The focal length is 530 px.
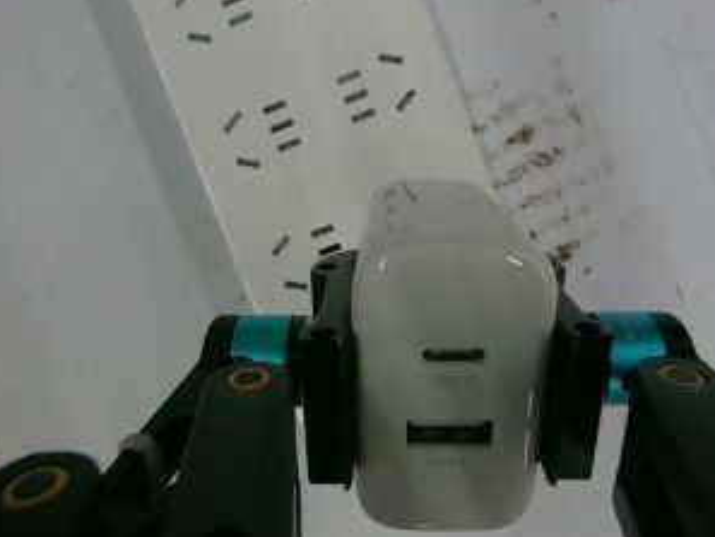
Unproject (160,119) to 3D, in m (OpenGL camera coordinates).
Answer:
(-0.073, 0.056, -0.197)

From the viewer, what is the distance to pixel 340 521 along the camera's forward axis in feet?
0.681

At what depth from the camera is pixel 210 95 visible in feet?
0.546

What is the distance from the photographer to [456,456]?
83 mm

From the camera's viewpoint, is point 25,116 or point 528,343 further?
point 25,116

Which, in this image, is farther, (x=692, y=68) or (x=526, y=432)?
(x=692, y=68)

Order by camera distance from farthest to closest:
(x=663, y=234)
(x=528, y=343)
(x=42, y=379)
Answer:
1. (x=42, y=379)
2. (x=663, y=234)
3. (x=528, y=343)

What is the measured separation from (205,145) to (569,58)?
5.16 inches

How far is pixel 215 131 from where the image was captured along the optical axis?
0.550ft

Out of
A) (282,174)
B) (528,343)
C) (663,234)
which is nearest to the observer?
(528,343)

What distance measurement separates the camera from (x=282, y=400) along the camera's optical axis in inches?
2.63

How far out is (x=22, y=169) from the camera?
0.664 ft

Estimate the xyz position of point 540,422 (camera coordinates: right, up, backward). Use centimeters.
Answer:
(2.9, -2.5, -8.3)

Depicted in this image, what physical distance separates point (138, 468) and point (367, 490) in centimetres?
3.8

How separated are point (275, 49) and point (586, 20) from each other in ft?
0.366

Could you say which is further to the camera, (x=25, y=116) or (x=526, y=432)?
(x=25, y=116)

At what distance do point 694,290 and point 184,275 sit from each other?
19.2 centimetres

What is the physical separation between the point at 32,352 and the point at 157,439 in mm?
174

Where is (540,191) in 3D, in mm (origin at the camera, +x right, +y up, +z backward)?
(67, 28, -190)

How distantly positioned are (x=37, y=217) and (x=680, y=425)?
21.9 cm

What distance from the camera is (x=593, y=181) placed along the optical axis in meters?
0.188

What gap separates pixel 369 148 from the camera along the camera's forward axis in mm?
165

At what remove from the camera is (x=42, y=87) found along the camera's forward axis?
0.199 m
